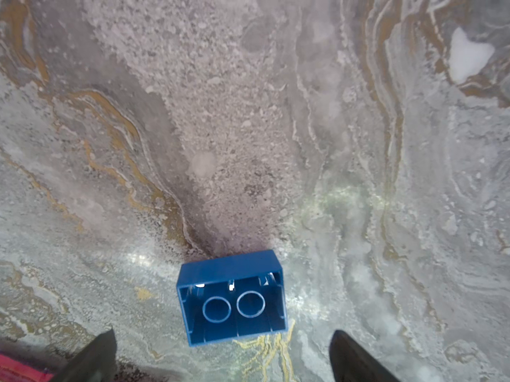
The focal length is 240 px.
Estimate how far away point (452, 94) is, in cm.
11.0
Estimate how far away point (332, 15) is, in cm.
10.1
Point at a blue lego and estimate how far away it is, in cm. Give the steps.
Position in the image: (231, 297)
Edge pixels: (180, 306), (284, 289)
Apparent size = √((284 − 180)² + (306 − 289)²) = 105 px
Actual size ≈ 4.8 cm
Depth = focal length × actual size ÷ apparent size = 240 × 4.8 ÷ 105 = 11.0 cm
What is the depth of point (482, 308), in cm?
14.1
